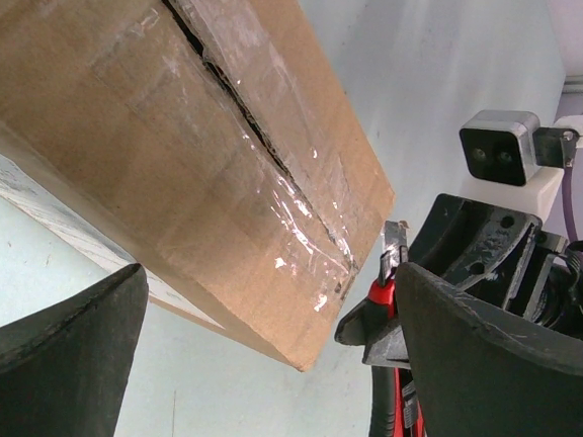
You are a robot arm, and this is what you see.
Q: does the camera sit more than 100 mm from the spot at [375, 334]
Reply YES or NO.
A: YES
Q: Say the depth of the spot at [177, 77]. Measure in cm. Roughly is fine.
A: 12
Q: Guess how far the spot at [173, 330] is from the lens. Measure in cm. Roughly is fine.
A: 28
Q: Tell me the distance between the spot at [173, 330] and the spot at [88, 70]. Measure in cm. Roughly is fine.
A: 21
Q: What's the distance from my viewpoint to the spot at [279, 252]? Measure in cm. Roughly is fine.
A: 16
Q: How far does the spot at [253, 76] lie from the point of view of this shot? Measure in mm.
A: 134
